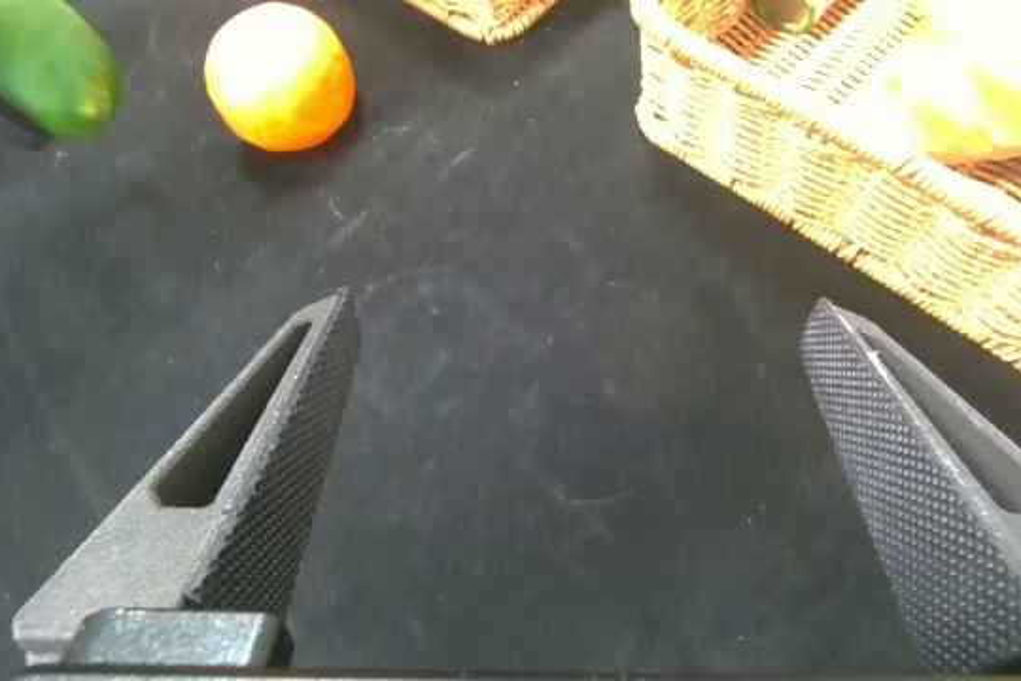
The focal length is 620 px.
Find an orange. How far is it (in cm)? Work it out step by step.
Pixel: (278, 76)
Edges: (215, 110), (344, 46)
Size in pixels = √((344 − 215)² + (110 − 46)²) = 144 px
Real size ≈ 7.3 cm
Depth = focal length × real size / size in pixels = 620 × 7.3 / 144 = 31.4 cm
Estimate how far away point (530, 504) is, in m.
0.249
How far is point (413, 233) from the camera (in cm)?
30.6
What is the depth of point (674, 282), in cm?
27.1
